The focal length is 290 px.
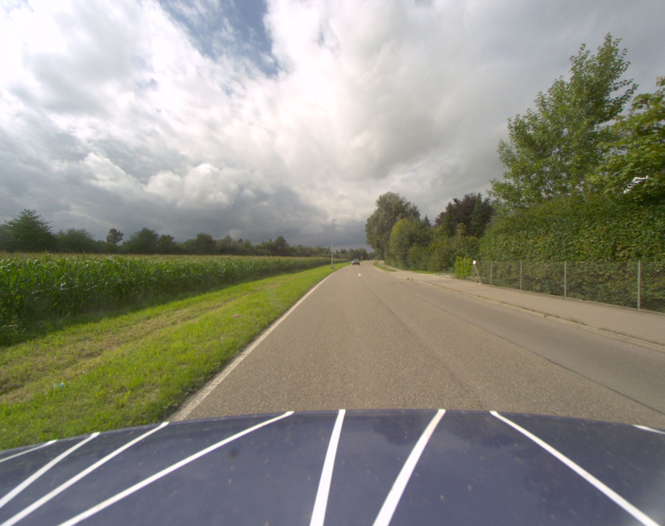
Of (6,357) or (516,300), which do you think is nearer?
(6,357)

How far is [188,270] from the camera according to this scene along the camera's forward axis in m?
16.3

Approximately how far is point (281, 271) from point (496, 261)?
26615 millimetres

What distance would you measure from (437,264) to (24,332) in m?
35.9

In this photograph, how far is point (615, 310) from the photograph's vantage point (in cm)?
778

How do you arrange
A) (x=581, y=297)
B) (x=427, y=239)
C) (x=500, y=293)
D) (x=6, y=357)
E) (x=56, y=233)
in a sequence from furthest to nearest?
(x=56, y=233), (x=427, y=239), (x=500, y=293), (x=581, y=297), (x=6, y=357)

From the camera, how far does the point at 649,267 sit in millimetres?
7086

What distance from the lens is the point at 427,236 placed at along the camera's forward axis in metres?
53.0

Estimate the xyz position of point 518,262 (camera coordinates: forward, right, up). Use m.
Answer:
(12.50, 8.07, 0.01)

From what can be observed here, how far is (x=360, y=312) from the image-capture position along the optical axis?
8.99 m

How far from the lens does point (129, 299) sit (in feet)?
39.9

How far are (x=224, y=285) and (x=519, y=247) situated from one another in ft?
58.8

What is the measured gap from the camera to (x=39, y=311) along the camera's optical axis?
8.90 metres

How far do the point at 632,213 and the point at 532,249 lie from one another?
13.4 ft

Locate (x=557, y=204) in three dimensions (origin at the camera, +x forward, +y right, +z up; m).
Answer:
(10.76, 8.48, 2.21)

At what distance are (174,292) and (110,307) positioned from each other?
483cm

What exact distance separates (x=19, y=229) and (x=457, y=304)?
106 meters

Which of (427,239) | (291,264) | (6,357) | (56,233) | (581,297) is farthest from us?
(56,233)

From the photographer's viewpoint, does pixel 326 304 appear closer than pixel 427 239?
Yes

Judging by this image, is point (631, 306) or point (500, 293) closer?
point (631, 306)

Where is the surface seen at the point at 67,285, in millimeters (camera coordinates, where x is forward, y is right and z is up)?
(9260, -8043, -670)

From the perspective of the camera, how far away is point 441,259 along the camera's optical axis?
32993 mm

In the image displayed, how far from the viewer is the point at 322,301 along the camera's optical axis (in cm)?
1187
